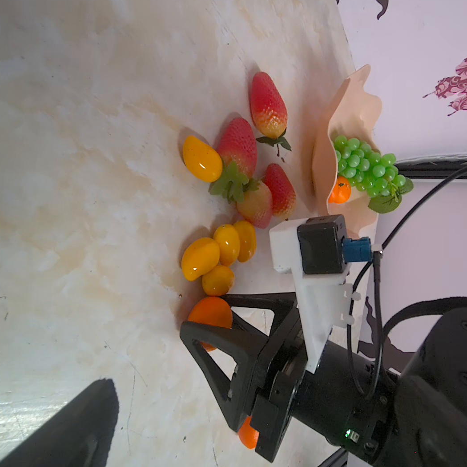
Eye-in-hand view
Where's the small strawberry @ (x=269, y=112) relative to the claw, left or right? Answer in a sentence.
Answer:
The small strawberry @ (x=269, y=112) is positioned to the gripper's right.
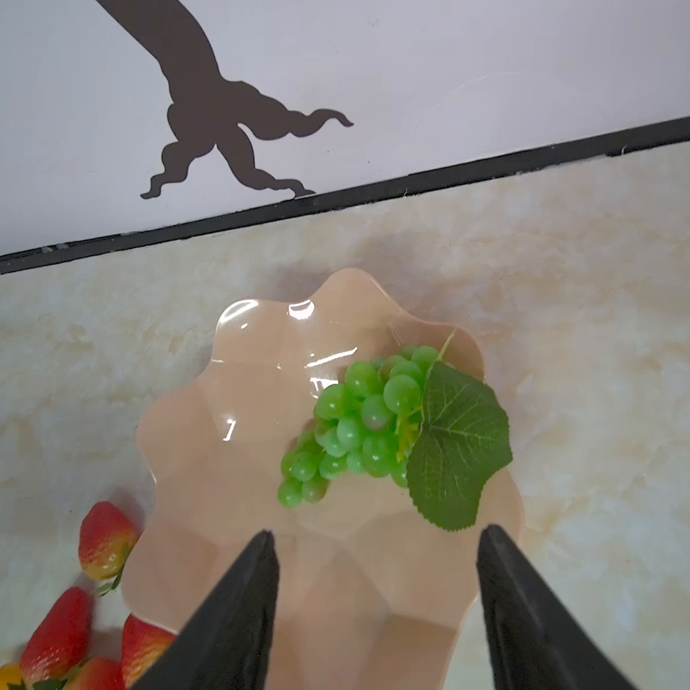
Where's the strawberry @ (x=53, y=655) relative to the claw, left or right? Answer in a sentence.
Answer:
The strawberry @ (x=53, y=655) is positioned to the gripper's left.
